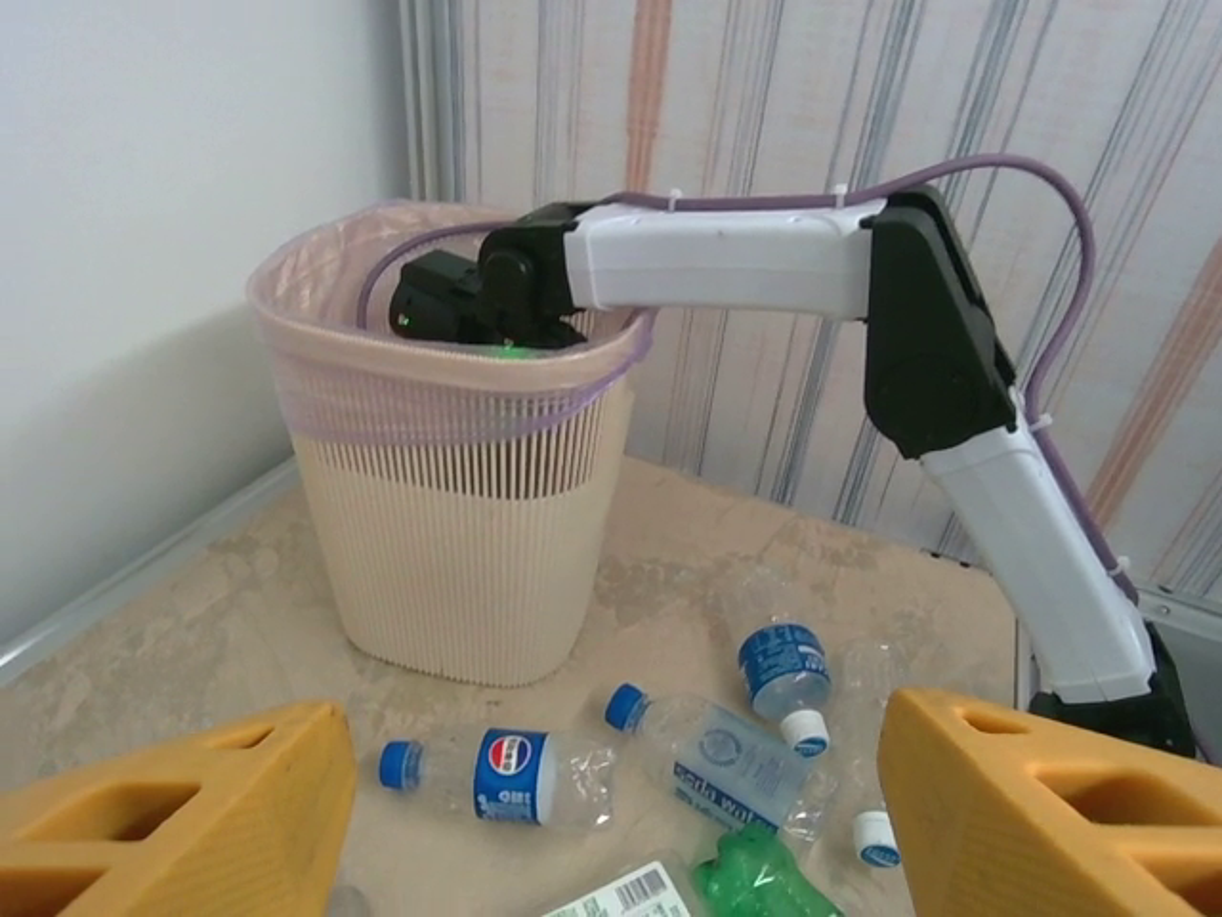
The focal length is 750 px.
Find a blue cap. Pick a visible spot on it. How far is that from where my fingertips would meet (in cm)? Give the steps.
Where the fingertips would meet: at (609, 725), depth ≈ 9.4 cm
Blue cap: at (401, 755), depth ≈ 49.6 cm
Ahead = object depth - fingertip depth = 49.6 - 9.4 = 40.2 cm
Right of the fingertips ≈ -13.6 cm
Down from the fingertips ≈ 16.8 cm
Straight-line distance = √(ahead² + right² + down²) = √(40.2² + (-13.6)² + 16.8²) = 45.6 cm
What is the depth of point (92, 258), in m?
0.618
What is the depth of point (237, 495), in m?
0.782
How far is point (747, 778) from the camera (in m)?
0.479
